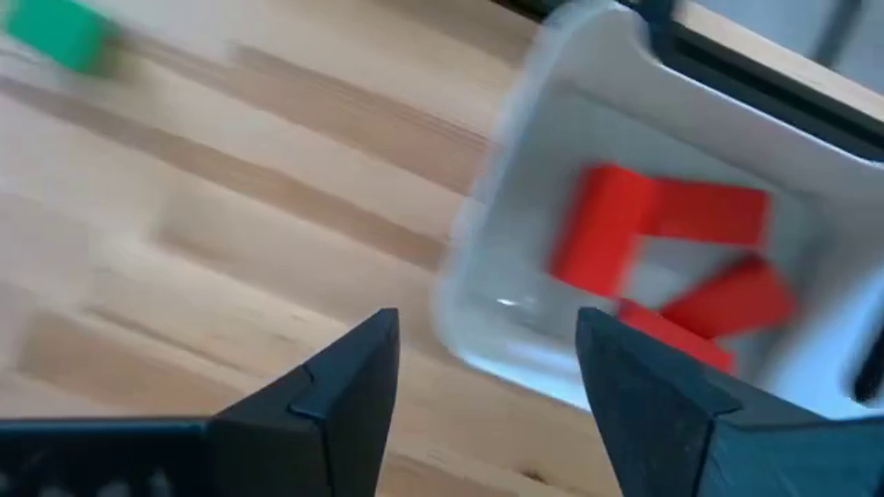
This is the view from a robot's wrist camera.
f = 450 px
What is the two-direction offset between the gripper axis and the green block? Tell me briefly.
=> Approximately 0.189 meters left and 0.080 meters up.
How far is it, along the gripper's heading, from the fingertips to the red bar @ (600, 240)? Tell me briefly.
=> Close to 0.110 meters.
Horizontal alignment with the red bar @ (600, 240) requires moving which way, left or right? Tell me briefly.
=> Hmm, right.
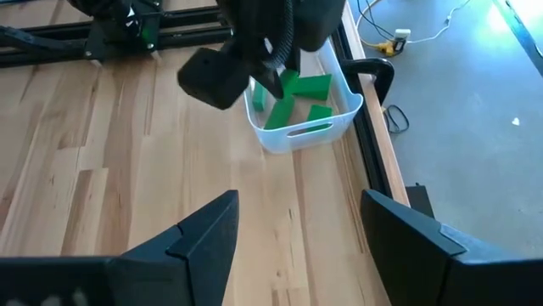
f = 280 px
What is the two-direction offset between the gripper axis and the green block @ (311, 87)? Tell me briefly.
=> Approximately 0.043 meters right and 0.003 meters up.
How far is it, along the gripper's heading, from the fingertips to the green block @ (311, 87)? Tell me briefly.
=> Close to 0.331 meters.
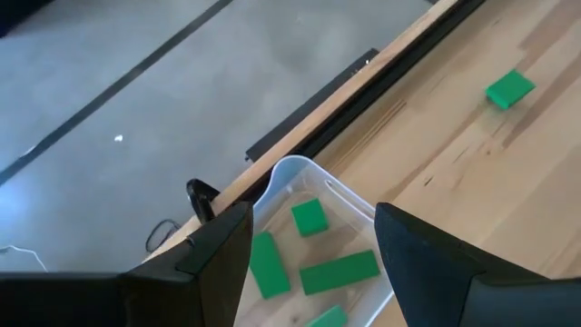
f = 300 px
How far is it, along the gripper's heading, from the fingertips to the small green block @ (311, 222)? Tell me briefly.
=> Close to 0.160 meters.
